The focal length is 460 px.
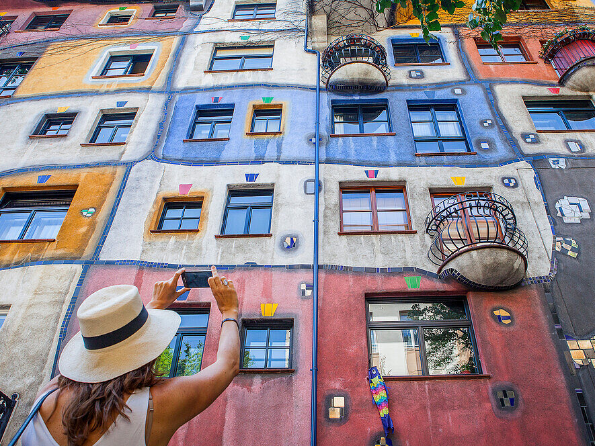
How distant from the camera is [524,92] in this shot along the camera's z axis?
1117cm

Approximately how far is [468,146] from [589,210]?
2.77m

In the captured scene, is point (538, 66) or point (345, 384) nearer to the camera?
point (345, 384)

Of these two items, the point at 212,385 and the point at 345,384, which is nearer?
the point at 212,385

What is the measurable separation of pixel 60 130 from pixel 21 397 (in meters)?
7.06

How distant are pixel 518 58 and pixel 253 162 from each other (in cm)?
823

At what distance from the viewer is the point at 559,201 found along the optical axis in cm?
856

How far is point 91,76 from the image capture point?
1279 centimetres

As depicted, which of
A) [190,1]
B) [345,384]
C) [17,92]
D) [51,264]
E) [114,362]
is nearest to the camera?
[114,362]

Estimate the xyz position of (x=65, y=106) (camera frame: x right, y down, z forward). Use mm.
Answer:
(-5814, -2934, 11985)

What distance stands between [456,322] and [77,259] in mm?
6591

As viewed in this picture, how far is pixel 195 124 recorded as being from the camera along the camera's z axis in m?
11.5

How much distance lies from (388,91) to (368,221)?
434cm

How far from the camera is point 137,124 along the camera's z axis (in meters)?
11.2

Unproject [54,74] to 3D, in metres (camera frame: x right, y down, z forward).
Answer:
(-6.62, -4.07, 13.04)

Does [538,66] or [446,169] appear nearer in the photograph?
[446,169]

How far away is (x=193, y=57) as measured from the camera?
13.2 m

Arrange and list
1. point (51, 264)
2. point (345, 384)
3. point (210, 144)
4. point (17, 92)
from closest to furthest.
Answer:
point (345, 384)
point (51, 264)
point (210, 144)
point (17, 92)

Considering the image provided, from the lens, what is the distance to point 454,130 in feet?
34.8

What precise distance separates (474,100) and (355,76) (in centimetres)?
294

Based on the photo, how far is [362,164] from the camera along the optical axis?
31.9ft

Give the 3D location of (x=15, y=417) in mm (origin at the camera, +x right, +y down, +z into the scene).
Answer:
(-3897, 2698, 6681)

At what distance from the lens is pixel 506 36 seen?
12965 millimetres
